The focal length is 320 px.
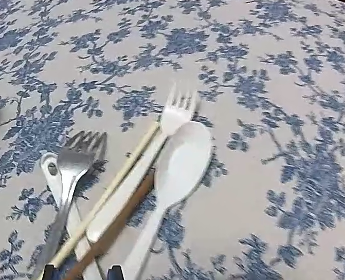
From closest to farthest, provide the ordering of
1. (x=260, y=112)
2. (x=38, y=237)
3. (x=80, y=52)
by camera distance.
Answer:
(x=38, y=237) → (x=260, y=112) → (x=80, y=52)

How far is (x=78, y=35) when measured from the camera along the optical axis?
0.369 meters

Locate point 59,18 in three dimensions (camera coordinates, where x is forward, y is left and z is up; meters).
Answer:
(0.409, 0.147, 0.178)

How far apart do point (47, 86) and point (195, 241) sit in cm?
20.5

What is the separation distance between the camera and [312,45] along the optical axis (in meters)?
0.377

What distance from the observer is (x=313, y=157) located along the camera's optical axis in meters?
0.247

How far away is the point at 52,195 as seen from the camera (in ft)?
0.677

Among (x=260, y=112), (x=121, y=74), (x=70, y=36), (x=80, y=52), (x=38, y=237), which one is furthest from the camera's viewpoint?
(x=70, y=36)

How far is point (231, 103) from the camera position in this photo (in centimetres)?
28.3

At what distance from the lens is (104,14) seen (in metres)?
0.411

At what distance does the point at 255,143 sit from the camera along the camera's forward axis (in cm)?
25.2

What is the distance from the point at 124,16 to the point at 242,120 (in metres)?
0.231

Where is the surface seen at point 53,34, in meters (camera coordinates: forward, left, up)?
(0.376, 0.144, 0.143)

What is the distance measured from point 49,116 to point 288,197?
0.687 feet

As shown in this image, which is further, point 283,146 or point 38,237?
point 283,146

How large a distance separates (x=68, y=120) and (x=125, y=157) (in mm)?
68

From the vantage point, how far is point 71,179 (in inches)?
8.13

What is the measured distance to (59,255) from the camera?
173 millimetres

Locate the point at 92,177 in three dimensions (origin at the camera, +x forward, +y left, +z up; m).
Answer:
(0.222, 0.058, -0.027)

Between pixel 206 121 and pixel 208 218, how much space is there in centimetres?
9.0

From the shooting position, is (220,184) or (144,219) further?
(220,184)

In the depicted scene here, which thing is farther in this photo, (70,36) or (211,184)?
(70,36)

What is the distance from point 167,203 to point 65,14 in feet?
1.116
